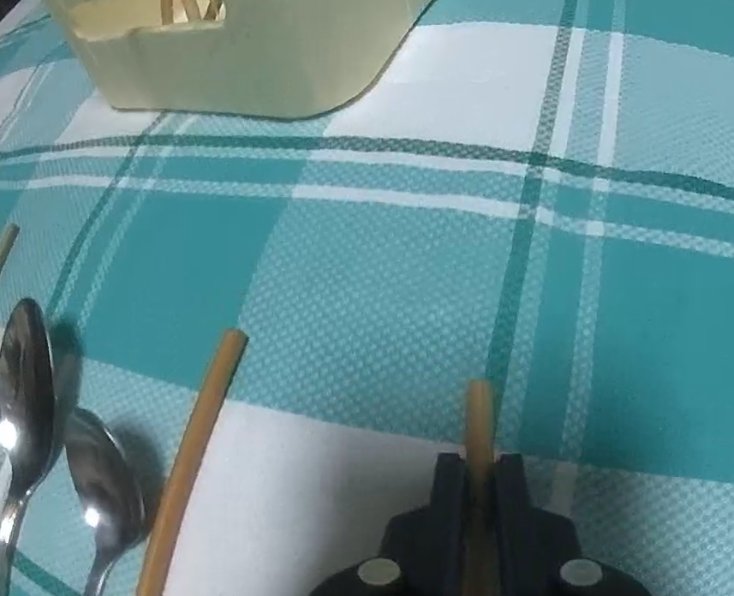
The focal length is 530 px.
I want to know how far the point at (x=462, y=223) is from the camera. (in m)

Roughly 0.157 meters.

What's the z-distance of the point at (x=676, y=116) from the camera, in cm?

That's 15.9 centimeters.

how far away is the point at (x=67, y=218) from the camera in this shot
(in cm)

20.7 centimeters from the camera.

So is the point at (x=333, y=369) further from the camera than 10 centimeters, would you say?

yes

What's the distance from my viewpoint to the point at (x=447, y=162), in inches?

Close to 6.7 inches.

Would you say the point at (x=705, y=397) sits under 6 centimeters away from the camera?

no

